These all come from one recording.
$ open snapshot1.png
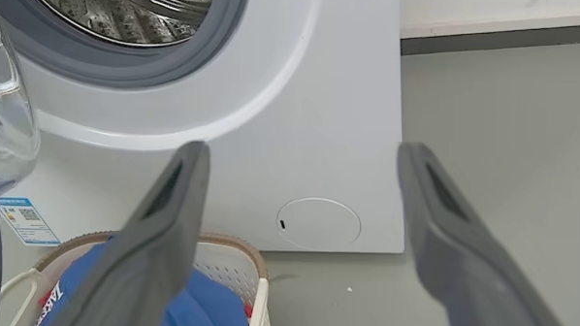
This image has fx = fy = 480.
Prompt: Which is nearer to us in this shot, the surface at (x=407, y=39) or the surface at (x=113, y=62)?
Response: the surface at (x=113, y=62)

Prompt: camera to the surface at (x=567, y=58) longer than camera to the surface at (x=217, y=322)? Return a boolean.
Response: true

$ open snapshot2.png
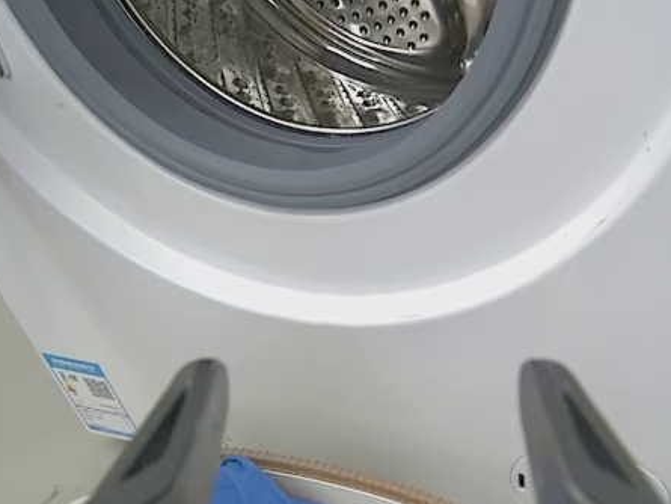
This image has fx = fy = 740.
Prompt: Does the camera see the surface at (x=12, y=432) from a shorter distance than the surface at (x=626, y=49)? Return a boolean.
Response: false

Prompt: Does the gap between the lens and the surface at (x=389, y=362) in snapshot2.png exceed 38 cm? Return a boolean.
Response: true

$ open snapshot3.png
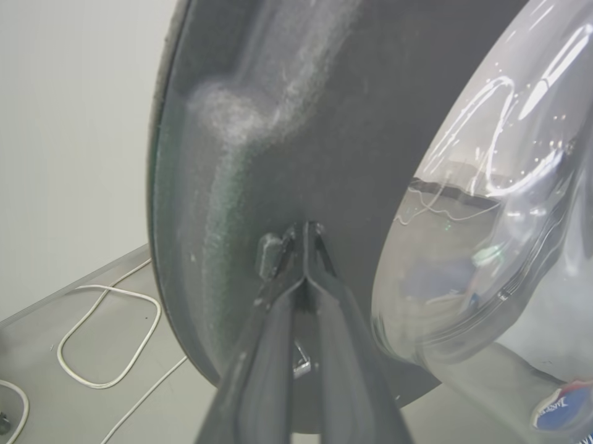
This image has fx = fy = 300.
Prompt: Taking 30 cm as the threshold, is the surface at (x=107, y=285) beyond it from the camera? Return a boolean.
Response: true

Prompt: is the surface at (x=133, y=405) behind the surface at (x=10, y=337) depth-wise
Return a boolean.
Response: false

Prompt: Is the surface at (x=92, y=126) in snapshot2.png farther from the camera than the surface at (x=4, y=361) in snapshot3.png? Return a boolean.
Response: false

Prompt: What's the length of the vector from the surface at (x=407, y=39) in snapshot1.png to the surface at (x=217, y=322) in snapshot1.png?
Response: 77.9 cm

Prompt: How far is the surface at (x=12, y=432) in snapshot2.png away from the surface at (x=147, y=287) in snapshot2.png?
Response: 39.5 cm

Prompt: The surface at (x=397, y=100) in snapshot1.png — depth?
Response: 49.8 cm

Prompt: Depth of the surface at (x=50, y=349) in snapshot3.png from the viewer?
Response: 67.9 cm

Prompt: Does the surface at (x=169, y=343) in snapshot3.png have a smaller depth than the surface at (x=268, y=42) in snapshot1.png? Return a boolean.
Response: false

